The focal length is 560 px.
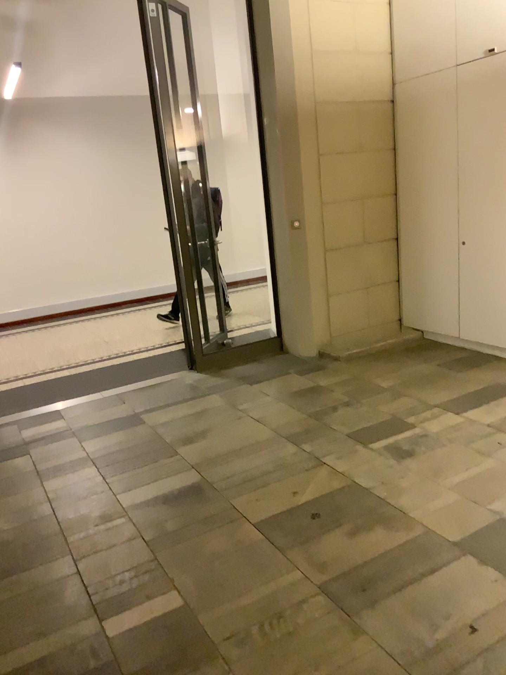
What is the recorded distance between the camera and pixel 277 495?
2.81m

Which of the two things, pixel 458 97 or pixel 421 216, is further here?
pixel 421 216

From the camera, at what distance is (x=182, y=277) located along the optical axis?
4723mm

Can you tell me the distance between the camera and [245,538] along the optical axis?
249cm

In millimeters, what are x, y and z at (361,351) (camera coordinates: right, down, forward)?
(963, 182, 4941)

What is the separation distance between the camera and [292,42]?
14.5ft

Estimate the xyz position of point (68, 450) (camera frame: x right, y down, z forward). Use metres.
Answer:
(-1.17, 0.77, 3.58)

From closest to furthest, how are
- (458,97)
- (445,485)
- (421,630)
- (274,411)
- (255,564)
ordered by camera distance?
(421,630)
(255,564)
(445,485)
(274,411)
(458,97)

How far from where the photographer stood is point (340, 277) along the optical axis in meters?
4.93

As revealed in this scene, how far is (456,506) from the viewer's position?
2561 mm

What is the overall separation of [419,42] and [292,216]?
5.56 ft

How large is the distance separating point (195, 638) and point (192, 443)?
5.34ft

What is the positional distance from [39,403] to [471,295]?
3.58 meters

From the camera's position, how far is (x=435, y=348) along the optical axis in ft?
16.2

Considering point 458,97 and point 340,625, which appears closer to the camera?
point 340,625

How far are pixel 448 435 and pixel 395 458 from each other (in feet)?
1.38

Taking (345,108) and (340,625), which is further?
(345,108)

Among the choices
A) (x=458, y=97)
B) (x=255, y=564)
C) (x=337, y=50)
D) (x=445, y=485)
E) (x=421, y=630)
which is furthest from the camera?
(x=337, y=50)

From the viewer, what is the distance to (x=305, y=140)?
458 centimetres

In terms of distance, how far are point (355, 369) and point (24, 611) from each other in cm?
305

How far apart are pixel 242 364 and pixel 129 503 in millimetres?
2223

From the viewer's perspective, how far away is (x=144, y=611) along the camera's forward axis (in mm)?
2109

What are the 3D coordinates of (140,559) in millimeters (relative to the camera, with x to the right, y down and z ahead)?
(-484, 988, 2420)
